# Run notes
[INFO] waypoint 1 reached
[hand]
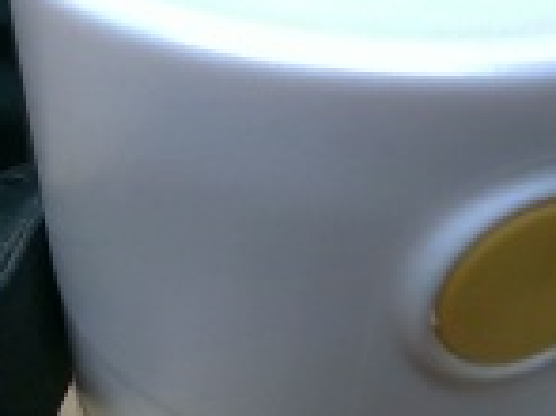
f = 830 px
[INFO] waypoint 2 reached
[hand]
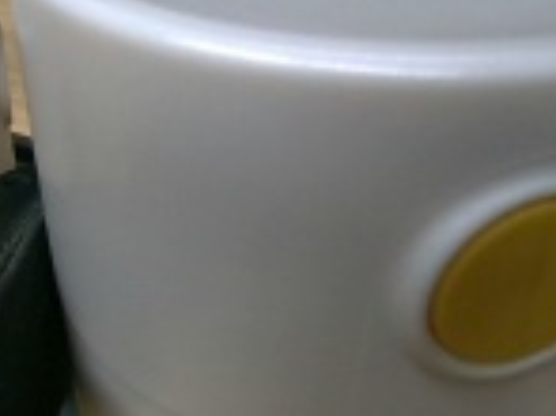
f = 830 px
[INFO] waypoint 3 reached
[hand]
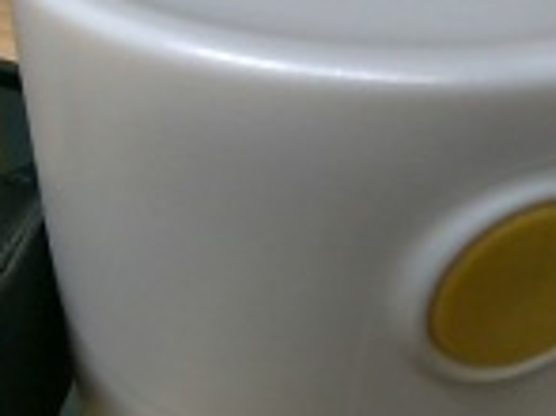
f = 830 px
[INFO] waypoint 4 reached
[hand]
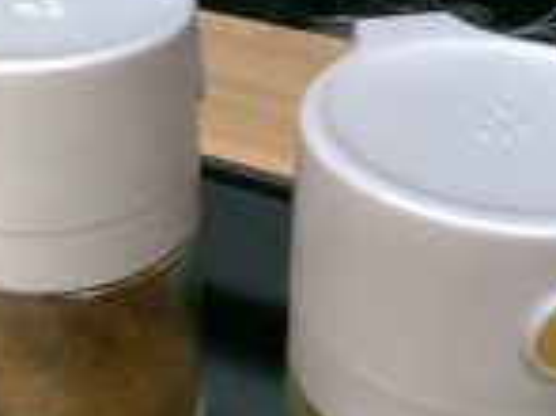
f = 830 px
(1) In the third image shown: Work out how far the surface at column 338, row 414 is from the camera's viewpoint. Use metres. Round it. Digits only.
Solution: 0.06
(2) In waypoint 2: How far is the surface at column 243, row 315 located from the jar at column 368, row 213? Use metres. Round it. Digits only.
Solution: 0.01
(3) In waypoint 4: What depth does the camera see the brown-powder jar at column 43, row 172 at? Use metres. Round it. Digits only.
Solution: 0.14
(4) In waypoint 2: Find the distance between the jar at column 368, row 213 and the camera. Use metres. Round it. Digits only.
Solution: 0.05
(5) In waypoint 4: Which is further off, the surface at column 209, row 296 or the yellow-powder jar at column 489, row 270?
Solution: surface at column 209, row 296
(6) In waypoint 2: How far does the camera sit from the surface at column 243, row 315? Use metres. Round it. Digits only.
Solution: 0.05
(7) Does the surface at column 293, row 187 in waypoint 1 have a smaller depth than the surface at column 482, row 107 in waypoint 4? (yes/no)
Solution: yes
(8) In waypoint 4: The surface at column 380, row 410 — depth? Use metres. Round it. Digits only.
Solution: 0.12
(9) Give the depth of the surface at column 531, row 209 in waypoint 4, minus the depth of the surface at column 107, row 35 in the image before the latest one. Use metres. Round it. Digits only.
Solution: 0.06
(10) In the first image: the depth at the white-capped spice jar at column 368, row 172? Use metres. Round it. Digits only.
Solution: 0.04
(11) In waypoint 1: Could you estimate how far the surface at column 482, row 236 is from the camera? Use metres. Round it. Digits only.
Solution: 0.05
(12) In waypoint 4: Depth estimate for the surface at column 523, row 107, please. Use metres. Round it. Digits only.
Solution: 0.12
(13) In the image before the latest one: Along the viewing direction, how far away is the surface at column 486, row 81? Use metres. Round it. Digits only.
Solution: 0.04
